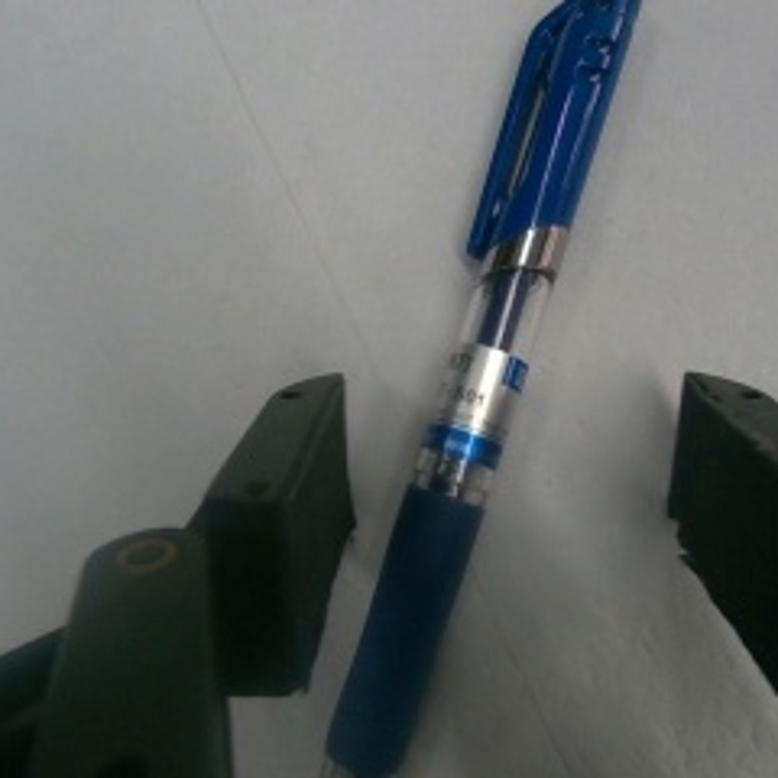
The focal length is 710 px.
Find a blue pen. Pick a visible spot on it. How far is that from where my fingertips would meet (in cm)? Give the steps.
Where the fingertips would meet: pixel (505, 429), depth ≈ 11.2 cm
Blue pen: pixel (578, 43), depth ≈ 11.0 cm
Forward = object depth - fingertip depth = 11.0 - 11.2 = -0.2 cm
Right of the fingertips ≈ 1.1 cm
Down from the fingertips ≈ -6.1 cm
Distance = √(forward² + right² + down²) = √((-0.2)² + 1.1² + (-6.1)²) = 6.2 cm
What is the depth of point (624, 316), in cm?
11.3
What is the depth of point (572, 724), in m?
0.105
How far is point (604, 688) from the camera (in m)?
0.105
